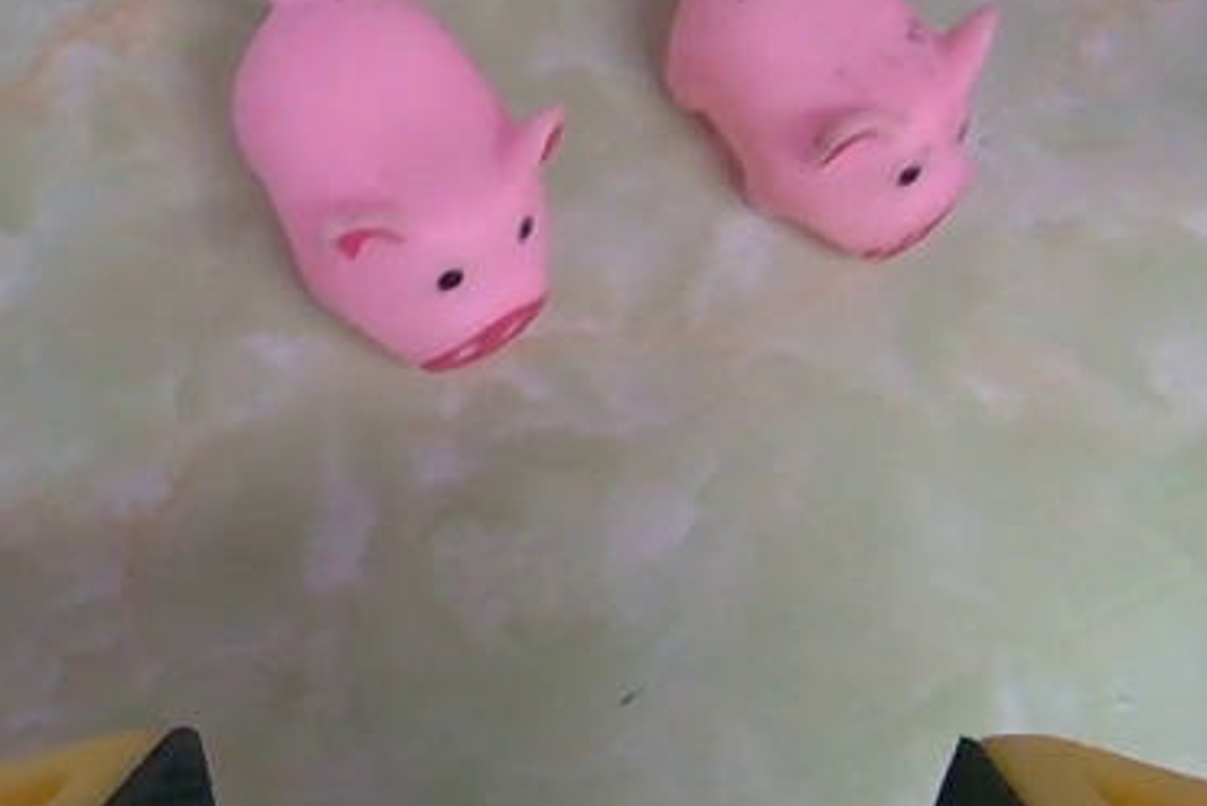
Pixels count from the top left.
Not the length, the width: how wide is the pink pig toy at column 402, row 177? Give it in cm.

Close to 4.4 centimeters.

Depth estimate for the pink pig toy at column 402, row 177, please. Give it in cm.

Roughly 14.3 centimeters.

